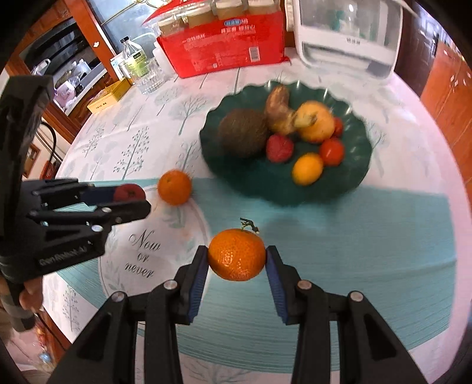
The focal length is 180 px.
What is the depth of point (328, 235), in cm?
18.0
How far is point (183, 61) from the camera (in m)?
0.331
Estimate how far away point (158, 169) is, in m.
0.265
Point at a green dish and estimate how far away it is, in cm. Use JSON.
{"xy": [254, 177], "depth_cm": 21.3}
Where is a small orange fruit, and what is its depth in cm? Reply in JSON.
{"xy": [307, 169], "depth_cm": 18.3}
